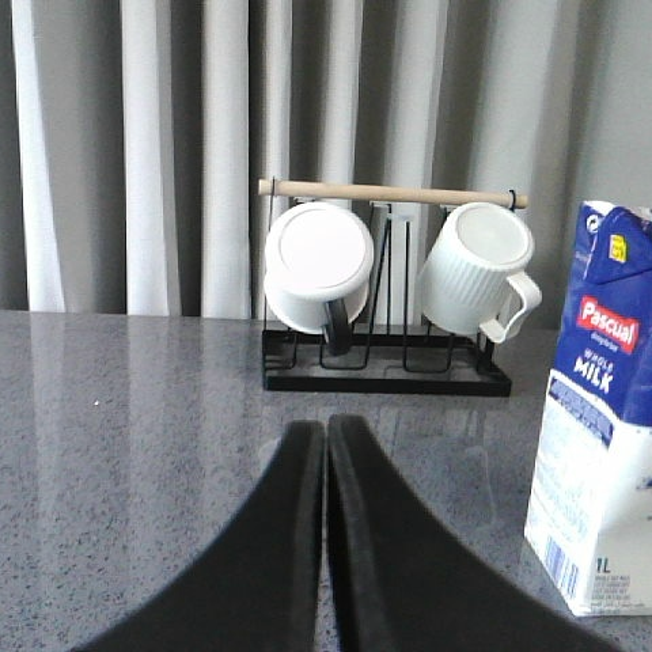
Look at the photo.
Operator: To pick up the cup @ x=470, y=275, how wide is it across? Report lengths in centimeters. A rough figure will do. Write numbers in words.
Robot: Ten centimetres
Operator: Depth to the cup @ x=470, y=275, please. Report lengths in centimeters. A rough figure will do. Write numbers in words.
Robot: Fifty-four centimetres
